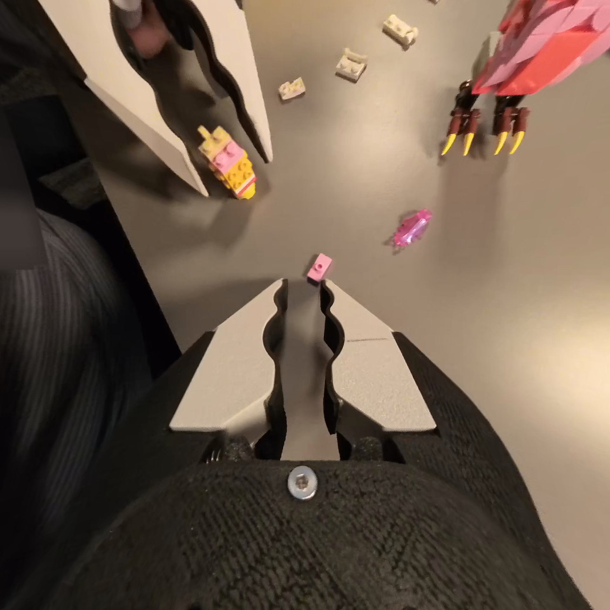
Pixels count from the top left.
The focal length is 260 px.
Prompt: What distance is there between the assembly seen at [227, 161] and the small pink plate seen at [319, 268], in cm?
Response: That's roughly 7.5 centimetres.

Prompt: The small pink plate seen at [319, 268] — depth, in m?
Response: I'd say 0.156 metres.

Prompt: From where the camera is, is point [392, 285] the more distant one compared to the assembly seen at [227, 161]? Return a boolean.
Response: true

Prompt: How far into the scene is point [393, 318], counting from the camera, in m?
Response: That's 0.151 metres.

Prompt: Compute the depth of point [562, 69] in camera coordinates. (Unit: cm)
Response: 10.7 centimetres, roughly.

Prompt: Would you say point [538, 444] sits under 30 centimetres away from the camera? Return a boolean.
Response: true

